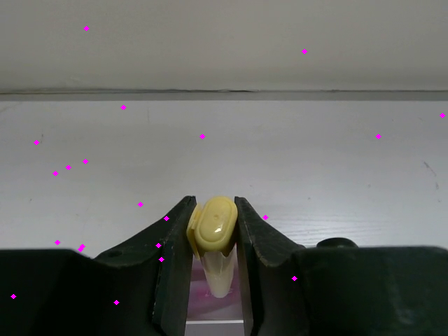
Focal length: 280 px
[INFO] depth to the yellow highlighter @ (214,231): 11.1 cm.
